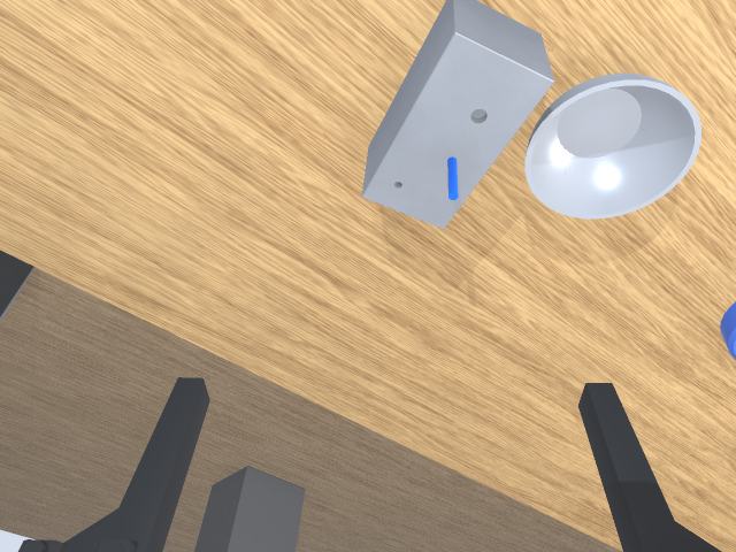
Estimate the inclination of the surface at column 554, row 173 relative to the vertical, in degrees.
34 deg.
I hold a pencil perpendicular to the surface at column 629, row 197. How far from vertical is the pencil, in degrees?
74 deg.
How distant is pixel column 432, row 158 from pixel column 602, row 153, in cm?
11.2 centimeters.
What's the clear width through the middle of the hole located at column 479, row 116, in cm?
0.8 centimeters.
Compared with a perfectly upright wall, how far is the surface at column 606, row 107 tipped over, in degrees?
90 deg.
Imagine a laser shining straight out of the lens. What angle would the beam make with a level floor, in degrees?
43 deg.
